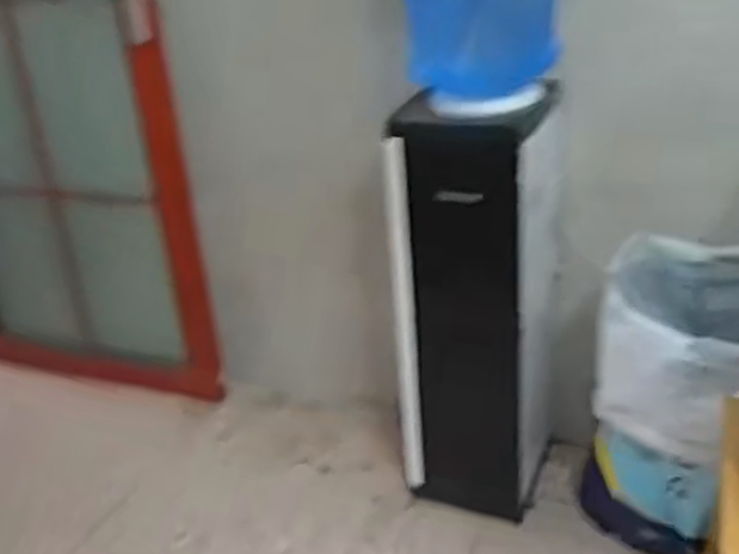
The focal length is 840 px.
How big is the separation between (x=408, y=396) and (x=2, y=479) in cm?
100.0

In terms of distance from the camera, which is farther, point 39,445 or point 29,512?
point 39,445

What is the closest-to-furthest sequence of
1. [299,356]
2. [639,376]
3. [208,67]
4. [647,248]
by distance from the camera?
[639,376] → [647,248] → [208,67] → [299,356]

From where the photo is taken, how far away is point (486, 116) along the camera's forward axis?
4.635 ft

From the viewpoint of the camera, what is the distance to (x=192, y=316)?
201.5cm

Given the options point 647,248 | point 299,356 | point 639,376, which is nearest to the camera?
point 639,376

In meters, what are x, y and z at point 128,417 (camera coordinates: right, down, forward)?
(-0.612, 0.356, 2.108)

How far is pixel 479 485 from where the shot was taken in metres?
1.643

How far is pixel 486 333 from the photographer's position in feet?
4.943

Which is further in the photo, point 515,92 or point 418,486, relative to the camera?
point 418,486

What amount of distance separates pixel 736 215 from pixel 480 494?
0.740 meters

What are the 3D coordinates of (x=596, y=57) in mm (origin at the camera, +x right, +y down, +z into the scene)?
(444, -429, 1664)

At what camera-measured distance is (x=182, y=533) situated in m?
1.705

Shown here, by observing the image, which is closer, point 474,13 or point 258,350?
point 474,13

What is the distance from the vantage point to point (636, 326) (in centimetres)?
131.7

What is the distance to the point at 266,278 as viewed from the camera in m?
1.921

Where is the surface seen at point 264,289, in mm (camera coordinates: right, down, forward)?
(-244, 29, 1937)

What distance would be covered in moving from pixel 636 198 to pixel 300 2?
0.775m

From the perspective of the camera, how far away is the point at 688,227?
1.695 metres

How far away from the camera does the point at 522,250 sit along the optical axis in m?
1.399

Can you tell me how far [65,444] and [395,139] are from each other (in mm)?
1183

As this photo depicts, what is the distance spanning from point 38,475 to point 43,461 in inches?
1.83

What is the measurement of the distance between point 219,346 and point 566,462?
33.92 inches
